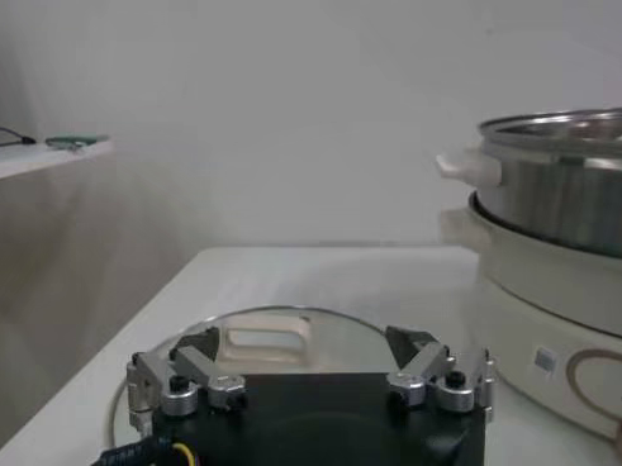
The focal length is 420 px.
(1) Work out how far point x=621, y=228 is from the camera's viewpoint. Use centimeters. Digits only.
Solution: 27.2
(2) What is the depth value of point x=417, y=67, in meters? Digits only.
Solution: 0.651
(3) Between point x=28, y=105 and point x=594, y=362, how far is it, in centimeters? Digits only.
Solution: 92.4
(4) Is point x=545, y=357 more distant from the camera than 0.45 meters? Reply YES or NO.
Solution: NO
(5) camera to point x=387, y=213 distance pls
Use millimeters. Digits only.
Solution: 723
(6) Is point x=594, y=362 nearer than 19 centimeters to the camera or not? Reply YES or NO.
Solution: NO
